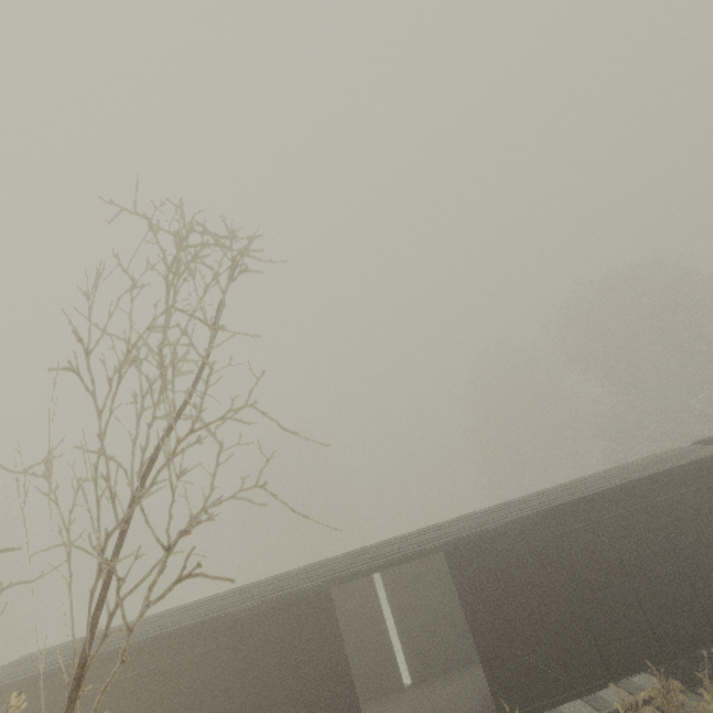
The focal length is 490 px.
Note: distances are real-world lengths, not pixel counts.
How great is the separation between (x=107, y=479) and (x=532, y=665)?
10.3 meters

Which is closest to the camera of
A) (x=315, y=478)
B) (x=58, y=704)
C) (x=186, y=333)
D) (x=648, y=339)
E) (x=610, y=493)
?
(x=186, y=333)

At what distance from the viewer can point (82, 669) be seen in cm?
452

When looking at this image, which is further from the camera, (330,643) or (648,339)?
(648,339)

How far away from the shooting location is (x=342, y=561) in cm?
1225

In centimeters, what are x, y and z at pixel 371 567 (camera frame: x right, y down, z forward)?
(31, 480, 1129)

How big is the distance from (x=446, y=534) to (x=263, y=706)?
5.39m

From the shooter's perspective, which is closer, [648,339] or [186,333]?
[186,333]

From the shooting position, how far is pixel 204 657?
10.6 metres

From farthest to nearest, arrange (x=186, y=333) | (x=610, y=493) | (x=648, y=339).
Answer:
1. (x=648, y=339)
2. (x=610, y=493)
3. (x=186, y=333)

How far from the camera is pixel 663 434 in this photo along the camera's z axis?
113 feet

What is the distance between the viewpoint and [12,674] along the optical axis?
34.7 ft

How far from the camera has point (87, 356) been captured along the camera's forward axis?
5146 mm

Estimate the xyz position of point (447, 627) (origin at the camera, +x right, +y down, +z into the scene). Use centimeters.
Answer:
(253, 766, 1426)

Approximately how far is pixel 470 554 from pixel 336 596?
4.74 meters

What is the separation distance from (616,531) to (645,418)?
31.7 metres

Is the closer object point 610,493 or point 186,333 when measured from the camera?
point 186,333
